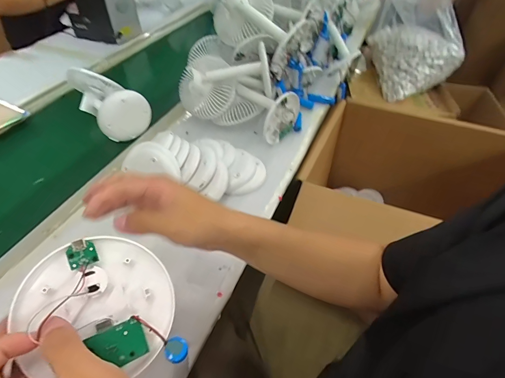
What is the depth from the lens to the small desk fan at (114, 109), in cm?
71.7
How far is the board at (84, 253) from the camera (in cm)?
24.1
